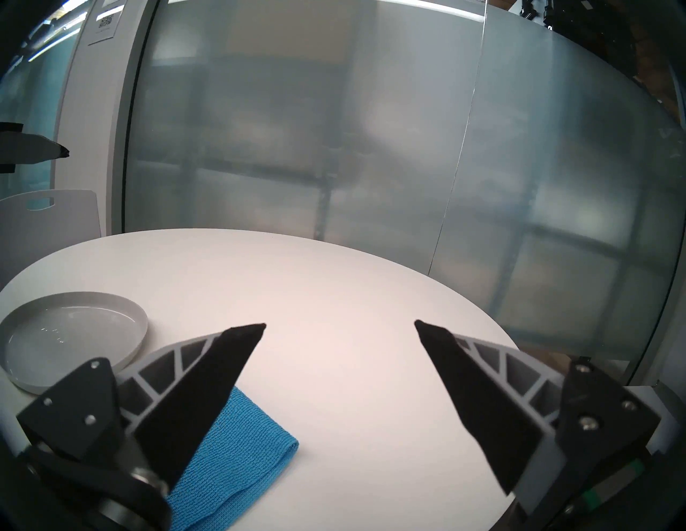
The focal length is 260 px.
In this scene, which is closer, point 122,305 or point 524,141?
point 122,305

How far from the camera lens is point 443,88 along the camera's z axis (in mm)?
821

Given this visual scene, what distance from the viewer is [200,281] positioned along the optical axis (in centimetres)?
43.6

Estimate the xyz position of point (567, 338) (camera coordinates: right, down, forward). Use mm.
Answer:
(1000, 342, 981)

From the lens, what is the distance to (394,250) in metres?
0.992

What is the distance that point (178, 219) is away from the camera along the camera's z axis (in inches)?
42.56

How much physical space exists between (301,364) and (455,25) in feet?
3.753

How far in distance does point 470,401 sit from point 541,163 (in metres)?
1.094

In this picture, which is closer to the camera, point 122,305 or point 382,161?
point 122,305

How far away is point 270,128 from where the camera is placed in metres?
0.938

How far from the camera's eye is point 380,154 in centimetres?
91.0

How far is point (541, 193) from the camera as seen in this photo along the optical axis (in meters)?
0.859

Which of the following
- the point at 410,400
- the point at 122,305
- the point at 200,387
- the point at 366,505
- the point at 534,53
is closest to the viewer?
the point at 200,387

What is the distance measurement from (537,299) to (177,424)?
48.70 inches

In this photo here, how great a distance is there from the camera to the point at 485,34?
74.7 cm

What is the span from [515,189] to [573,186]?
0.244 m

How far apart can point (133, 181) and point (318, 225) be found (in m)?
0.878

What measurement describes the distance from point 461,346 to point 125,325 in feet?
1.188

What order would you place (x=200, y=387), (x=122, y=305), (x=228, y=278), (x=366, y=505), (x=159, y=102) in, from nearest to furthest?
(x=200, y=387)
(x=366, y=505)
(x=122, y=305)
(x=228, y=278)
(x=159, y=102)

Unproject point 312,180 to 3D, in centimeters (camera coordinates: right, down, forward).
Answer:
(-10.1, -30.1, 97.1)

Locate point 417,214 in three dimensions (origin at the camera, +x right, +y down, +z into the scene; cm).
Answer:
(28.7, -16.7, 94.4)

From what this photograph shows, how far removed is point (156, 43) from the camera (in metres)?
0.885

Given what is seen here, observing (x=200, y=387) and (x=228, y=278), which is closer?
(x=200, y=387)
